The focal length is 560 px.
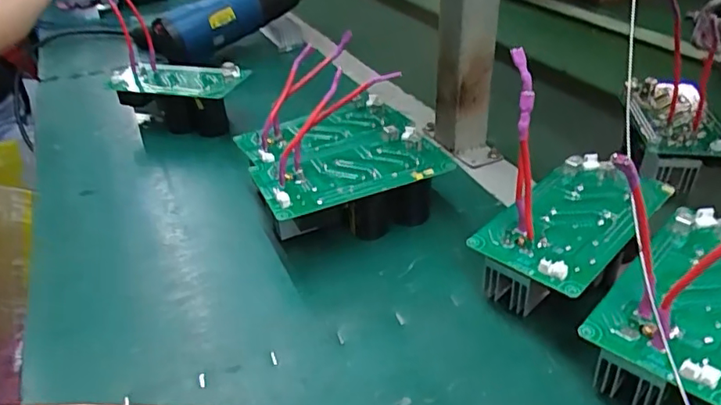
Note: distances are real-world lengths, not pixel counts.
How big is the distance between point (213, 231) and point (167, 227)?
43 millimetres

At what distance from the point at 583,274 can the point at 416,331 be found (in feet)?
0.38

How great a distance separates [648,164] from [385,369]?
0.32 m

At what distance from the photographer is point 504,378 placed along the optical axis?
0.35 meters

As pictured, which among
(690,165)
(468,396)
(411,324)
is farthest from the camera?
(690,165)

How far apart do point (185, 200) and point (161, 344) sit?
17.8cm

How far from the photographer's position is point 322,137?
50.3cm

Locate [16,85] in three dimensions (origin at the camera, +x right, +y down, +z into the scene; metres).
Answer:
(-0.670, -0.228, 1.091)

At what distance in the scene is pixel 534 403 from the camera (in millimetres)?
337

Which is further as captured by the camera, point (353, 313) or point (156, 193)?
point (156, 193)

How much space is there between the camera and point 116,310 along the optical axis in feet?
1.33

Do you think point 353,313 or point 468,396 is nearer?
point 468,396

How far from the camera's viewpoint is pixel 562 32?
937mm

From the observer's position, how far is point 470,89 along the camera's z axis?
54.1 cm

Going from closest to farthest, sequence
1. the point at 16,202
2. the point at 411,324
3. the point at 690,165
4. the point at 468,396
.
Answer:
the point at 468,396, the point at 411,324, the point at 690,165, the point at 16,202

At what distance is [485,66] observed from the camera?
520mm

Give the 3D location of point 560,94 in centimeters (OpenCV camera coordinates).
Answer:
(25.0, -13.5, 70.1)

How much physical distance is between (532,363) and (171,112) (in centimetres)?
47.3

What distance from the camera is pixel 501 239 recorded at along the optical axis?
0.38 meters

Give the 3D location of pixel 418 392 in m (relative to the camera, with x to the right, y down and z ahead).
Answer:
(0.036, 0.117, 0.343)

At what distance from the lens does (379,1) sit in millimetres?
1035

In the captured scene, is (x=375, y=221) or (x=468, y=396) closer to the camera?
(x=468, y=396)

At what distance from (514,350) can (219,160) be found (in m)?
0.35
